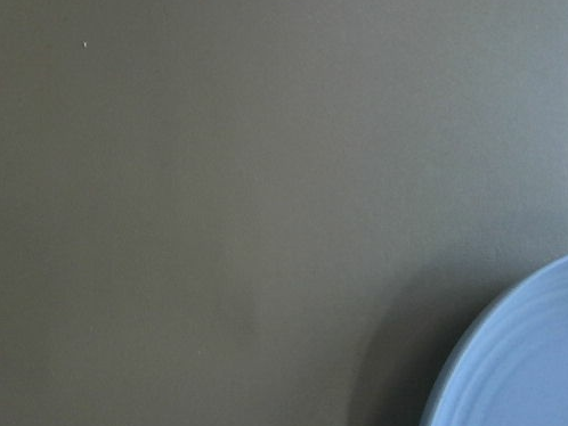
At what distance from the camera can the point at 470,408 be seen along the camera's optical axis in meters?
0.245

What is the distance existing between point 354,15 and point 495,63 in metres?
0.080

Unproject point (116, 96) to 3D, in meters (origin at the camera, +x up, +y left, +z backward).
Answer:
(0.047, 0.068, -0.213)

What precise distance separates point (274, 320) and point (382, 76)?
0.411 ft

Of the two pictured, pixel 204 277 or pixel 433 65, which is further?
pixel 433 65

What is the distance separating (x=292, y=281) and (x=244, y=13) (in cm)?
12.0

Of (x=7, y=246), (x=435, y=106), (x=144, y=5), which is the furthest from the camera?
(x=435, y=106)

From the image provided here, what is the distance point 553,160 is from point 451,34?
8.4 cm

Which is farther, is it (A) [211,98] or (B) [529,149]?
(B) [529,149]

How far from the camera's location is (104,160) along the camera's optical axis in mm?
211

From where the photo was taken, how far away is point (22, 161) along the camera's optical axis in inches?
7.93

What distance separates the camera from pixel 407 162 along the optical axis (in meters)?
0.254

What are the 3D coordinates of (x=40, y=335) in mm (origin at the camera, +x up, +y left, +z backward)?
(-47, 93, -200)

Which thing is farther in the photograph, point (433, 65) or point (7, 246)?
point (433, 65)

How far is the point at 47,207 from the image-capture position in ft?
0.667

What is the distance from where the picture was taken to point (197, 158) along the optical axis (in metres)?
0.224

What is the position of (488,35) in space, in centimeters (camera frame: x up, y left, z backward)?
(9.0, -10.4, -27.1)

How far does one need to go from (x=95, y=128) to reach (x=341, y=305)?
0.130 meters

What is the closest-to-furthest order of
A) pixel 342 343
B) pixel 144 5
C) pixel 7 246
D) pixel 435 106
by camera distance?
pixel 7 246
pixel 144 5
pixel 342 343
pixel 435 106

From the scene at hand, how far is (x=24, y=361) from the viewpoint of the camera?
198 mm

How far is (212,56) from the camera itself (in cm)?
22.7

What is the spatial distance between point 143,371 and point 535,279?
17.6cm

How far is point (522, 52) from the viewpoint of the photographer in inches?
10.90
